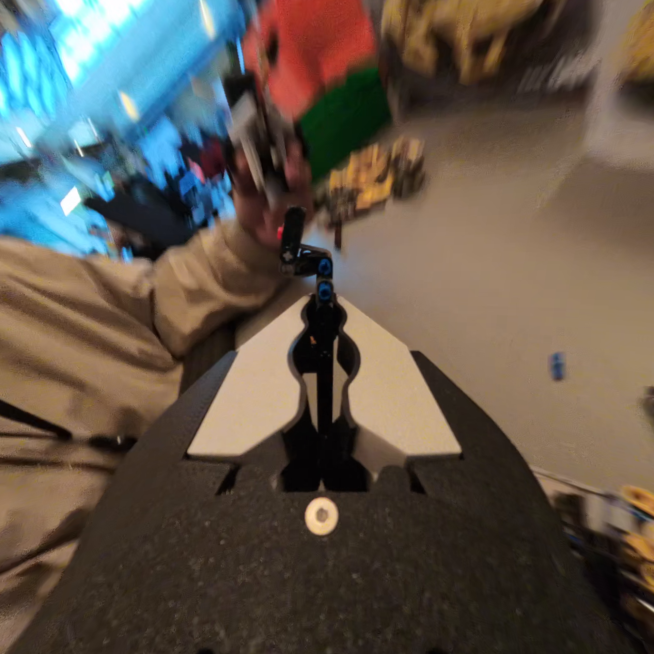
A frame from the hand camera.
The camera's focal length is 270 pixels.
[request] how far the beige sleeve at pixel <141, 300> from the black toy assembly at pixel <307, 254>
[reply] 40.9cm
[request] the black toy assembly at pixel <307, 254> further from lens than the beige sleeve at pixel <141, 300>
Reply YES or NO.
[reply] NO
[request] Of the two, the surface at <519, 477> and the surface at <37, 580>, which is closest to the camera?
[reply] the surface at <519, 477>
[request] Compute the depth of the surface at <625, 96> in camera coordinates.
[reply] 19.8cm
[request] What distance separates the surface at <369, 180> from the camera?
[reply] 44.5cm
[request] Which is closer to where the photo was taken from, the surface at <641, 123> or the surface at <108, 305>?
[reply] the surface at <641, 123>
